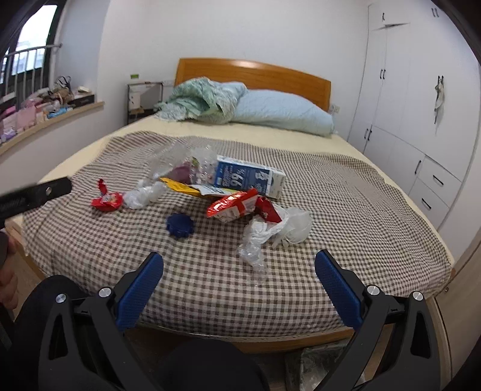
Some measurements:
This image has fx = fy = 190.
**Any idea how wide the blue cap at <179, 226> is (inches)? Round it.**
2 inches.

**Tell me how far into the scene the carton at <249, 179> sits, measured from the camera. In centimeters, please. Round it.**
41 centimeters.

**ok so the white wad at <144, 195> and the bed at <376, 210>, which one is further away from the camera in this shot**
The bed.

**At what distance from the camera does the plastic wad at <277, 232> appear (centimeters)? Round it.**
33 centimeters.

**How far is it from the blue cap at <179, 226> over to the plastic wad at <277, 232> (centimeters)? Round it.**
18 centimeters.

